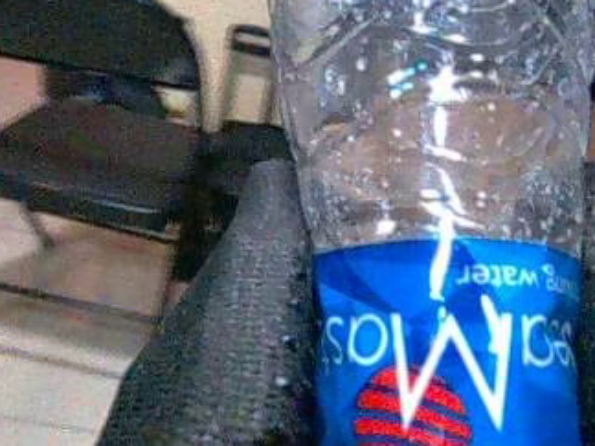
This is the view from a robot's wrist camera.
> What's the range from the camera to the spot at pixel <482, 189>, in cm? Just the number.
7.2
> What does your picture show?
It shows a close view of an upside-down water bottle, with a chair in the background.
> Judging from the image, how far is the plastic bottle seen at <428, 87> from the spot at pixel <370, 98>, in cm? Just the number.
0.6
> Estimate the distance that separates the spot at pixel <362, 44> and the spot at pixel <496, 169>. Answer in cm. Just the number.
2.1
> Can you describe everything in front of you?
A clear plastic bottle with a printed label is upside down close to me, beside a dark, textured shape that may be part of my gripper. Behind it on the left is a dark chair standing on a pale floor.
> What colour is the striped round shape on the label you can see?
The striped round shape is red.
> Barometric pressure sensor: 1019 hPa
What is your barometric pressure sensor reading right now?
1019 hPa
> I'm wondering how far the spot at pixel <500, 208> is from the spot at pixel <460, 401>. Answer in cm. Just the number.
1.8
